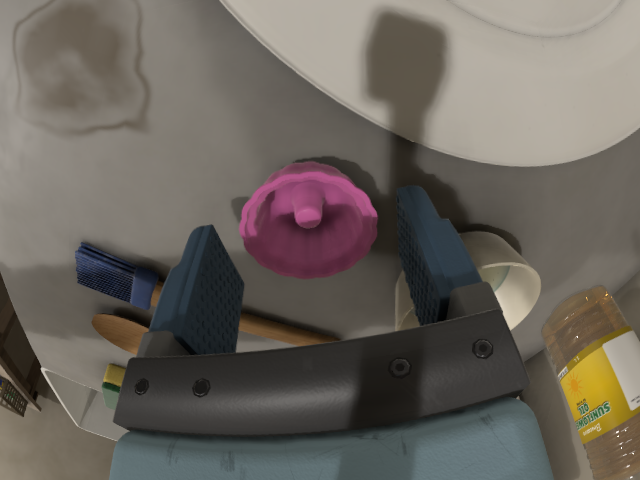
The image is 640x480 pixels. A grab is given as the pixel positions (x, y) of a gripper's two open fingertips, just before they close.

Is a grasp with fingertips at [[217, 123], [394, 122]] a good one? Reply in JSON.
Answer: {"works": false, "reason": "slips"}

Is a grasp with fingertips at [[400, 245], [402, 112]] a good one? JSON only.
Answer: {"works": false, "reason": "misses"}

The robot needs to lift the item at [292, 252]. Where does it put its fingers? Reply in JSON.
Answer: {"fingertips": [[225, 207], [390, 202]]}

